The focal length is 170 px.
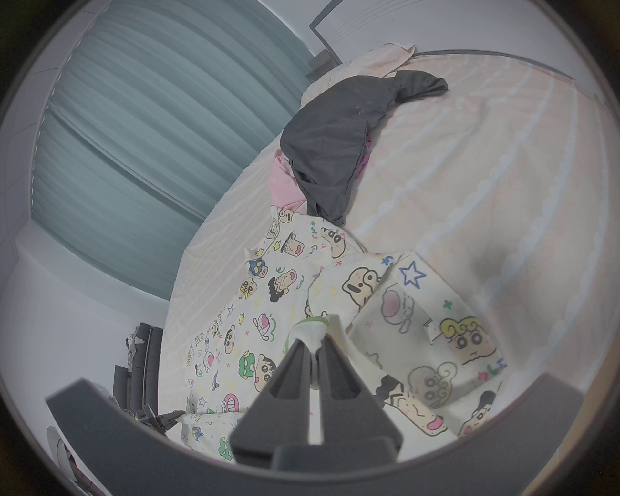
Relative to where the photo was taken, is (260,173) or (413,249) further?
(260,173)

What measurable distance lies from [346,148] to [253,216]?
0.34 m

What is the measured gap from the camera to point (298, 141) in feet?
0.99

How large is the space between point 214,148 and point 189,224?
75.9 cm

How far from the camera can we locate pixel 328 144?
279 millimetres

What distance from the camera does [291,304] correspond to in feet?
0.74

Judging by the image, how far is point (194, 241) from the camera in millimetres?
1124

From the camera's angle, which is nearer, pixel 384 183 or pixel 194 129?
pixel 384 183

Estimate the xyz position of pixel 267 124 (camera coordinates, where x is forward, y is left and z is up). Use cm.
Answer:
(113.4, 33.6, 99.7)

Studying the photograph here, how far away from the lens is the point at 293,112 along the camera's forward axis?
1.14 metres

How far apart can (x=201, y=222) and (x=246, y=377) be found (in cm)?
160.2

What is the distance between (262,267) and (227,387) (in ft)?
0.77

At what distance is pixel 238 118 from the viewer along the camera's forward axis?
1.03 meters

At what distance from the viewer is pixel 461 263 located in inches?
4.82

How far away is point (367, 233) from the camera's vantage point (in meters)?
0.21

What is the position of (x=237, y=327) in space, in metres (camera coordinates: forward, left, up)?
(0.284, 0.136, -0.151)

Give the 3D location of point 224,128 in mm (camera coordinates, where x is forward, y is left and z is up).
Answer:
(1040, 663, 935)

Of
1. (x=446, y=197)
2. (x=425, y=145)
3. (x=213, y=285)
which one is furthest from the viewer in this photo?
(x=213, y=285)

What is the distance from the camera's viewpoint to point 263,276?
296 mm

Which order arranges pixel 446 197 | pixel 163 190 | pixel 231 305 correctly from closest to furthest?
pixel 446 197 < pixel 231 305 < pixel 163 190

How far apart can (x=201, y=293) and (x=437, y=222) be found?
2.191 feet

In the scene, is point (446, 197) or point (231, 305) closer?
point (446, 197)

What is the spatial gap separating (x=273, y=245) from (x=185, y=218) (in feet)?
5.01
